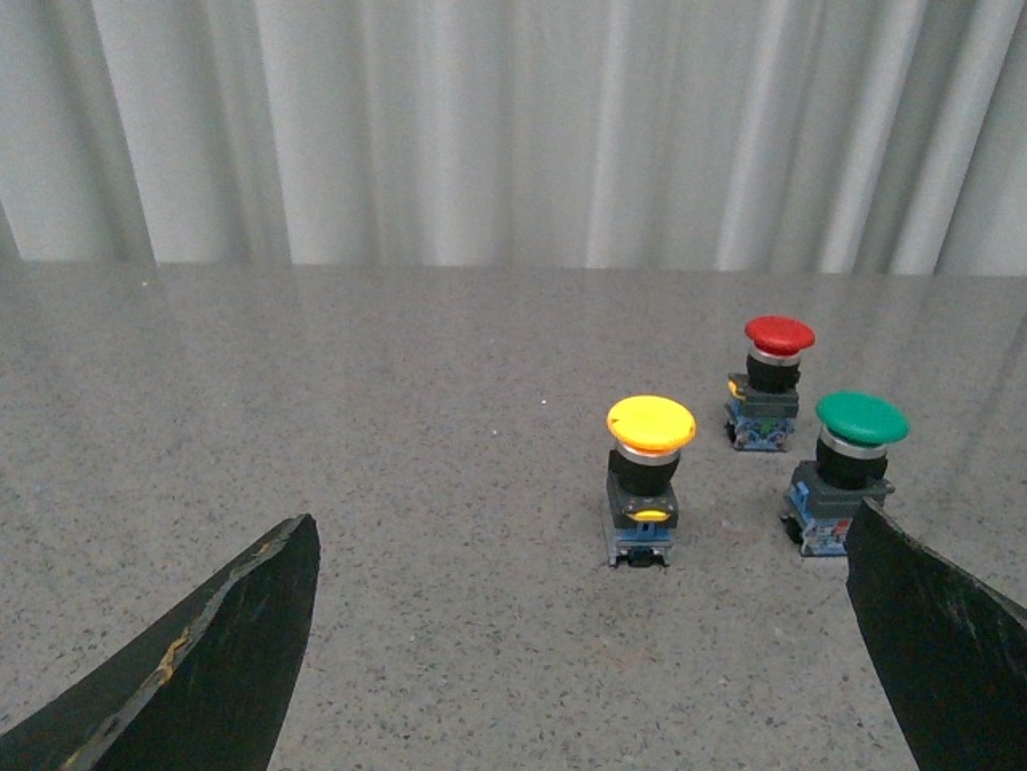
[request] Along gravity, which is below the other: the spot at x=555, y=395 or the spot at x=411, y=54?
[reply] The spot at x=555, y=395 is lower.
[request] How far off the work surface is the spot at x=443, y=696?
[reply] It's 0 mm up.
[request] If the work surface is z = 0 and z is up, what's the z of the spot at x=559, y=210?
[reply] Its height is 59 mm.
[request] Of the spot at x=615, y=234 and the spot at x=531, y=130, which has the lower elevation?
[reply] It's the spot at x=615, y=234.
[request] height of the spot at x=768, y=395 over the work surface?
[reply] Its height is 38 mm.
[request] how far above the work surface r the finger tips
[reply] The tips are 151 mm up.
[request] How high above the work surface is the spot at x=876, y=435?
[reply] It's 72 mm up.
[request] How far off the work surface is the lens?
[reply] The camera is at 220 mm.
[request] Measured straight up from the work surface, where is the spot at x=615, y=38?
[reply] Its height is 219 mm.
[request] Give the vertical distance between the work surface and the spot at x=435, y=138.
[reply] It's 130 mm up.
